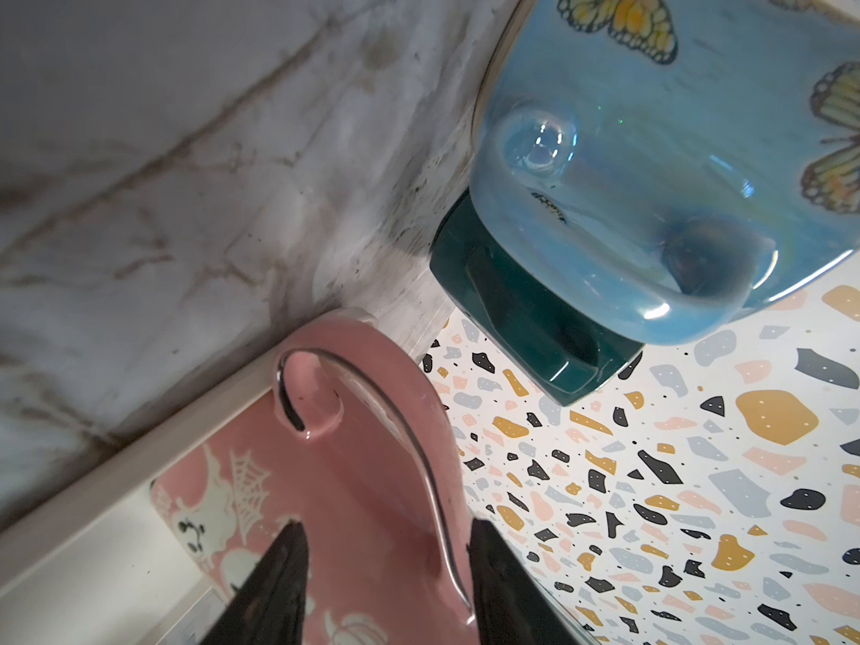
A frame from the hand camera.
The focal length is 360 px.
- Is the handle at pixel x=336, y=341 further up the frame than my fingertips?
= yes
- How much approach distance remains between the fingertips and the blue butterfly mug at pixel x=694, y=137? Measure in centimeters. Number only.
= 5.5
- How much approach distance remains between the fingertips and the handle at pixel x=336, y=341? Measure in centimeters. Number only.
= 2.6
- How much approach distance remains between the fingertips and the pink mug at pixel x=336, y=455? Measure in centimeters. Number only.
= 2.9
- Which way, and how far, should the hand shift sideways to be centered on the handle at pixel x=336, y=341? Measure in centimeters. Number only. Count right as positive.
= -1.4
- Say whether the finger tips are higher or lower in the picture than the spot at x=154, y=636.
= higher
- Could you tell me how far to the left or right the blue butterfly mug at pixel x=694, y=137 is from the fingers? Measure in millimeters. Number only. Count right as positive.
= 88
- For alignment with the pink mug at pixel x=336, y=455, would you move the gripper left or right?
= left
